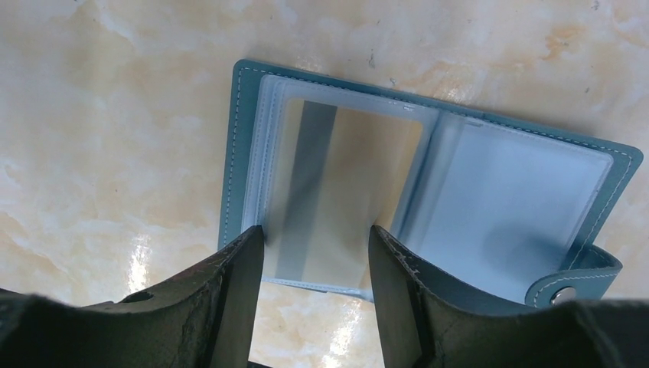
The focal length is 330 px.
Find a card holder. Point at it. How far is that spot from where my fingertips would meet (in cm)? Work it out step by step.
Where the fingertips would meet: at (315, 232), depth ≈ 14.9 cm
Card holder: at (492, 189), depth ≈ 13.5 cm
Forward = object depth - fingertip depth = 13.5 - 14.9 = -1.4 cm
Right of the fingertips ≈ 7.3 cm
Down from the fingertips ≈ -1.9 cm
Distance = sqrt(forward^2 + right^2 + down^2) = sqrt((-1.4)^2 + 7.3^2 + (-1.9)^2) = 7.7 cm
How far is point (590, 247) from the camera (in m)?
0.136
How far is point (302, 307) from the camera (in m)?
0.178
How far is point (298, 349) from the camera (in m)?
0.190
